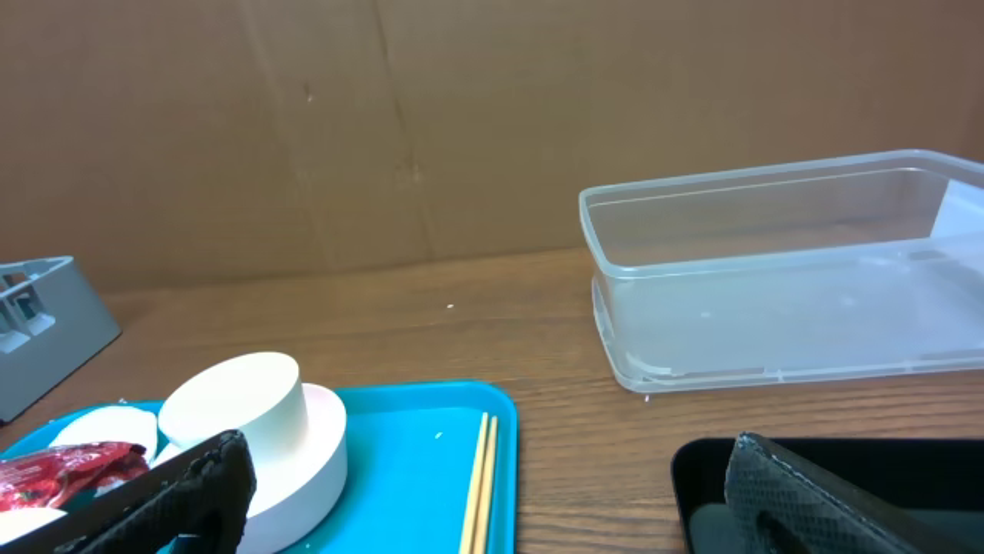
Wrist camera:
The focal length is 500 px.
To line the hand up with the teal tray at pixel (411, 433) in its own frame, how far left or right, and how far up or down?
left 5.7 centimetres, down 18.6 centimetres
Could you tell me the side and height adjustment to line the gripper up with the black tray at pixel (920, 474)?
right 21.6 centimetres, down 12.3 centimetres
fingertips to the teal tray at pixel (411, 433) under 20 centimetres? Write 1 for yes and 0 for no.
0
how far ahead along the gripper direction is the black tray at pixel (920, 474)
11.4 centimetres
